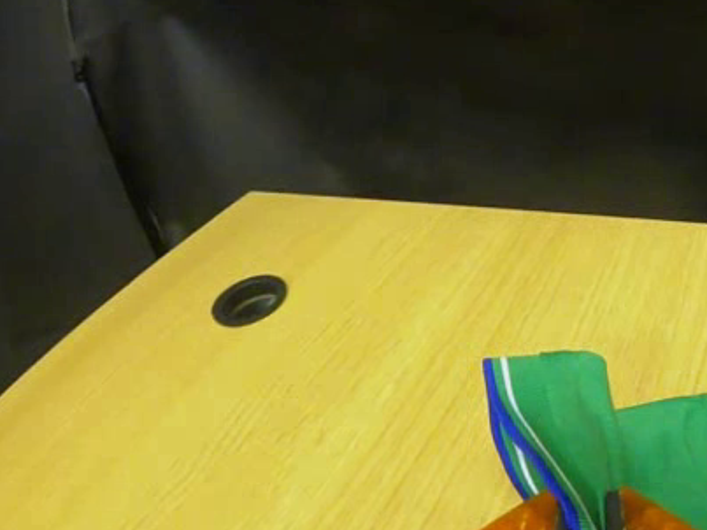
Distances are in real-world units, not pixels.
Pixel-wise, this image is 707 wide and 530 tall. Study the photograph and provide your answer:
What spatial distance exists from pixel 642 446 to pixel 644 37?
228 mm

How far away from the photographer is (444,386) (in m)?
0.236

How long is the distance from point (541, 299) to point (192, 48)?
0.396 metres

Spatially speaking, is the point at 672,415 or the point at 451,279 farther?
the point at 451,279

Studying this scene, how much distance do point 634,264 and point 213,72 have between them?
15.47 inches

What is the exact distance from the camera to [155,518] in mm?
223

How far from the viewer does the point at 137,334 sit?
0.364 meters

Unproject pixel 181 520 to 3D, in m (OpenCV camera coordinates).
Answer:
(-0.086, 0.121, 0.218)

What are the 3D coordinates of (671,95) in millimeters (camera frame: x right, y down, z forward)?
(163, -106, 252)

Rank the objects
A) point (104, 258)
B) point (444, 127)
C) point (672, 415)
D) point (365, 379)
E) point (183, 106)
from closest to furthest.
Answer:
point (672, 415)
point (365, 379)
point (444, 127)
point (183, 106)
point (104, 258)

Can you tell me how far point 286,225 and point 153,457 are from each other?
0.229 metres

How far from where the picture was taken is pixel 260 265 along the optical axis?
39.0cm

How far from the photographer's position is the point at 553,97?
0.986ft

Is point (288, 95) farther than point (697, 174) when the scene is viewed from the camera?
Yes

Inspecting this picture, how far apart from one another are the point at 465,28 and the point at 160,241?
0.484 metres

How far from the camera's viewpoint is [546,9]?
0.872 feet

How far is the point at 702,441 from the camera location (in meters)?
0.163

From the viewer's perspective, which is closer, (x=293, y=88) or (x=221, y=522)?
(x=221, y=522)

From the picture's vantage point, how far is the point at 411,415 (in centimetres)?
23.0

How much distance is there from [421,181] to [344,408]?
0.719 ft

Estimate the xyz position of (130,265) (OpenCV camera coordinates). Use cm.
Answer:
(-29.7, 0.3, 70.0)

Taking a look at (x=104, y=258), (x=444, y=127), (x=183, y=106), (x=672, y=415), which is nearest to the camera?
(x=672, y=415)

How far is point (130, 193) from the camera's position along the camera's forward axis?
0.644m
